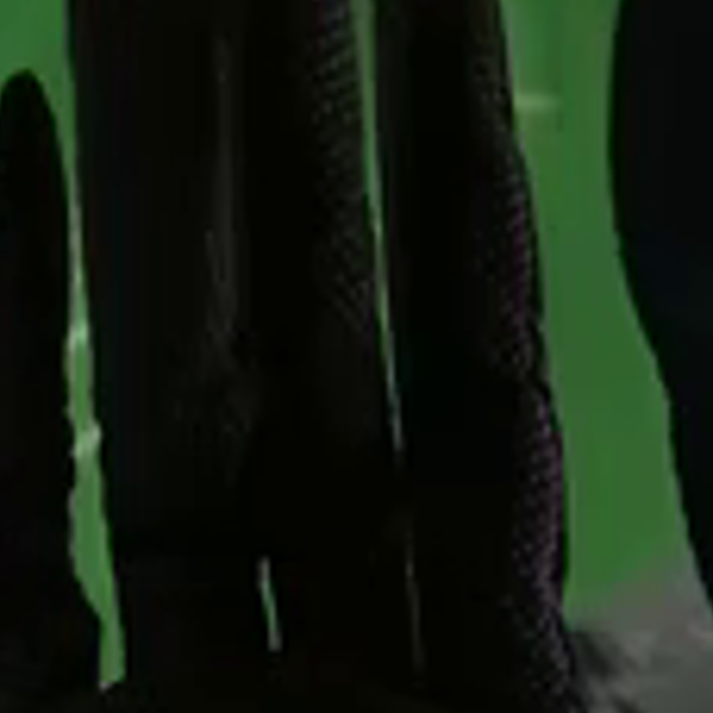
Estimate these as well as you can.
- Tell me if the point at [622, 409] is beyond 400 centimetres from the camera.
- No.
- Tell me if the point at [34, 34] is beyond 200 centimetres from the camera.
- No.
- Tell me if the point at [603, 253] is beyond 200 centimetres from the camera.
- No.
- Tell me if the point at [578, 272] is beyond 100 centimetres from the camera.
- Yes.
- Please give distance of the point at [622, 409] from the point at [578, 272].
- Around 20.1 centimetres.
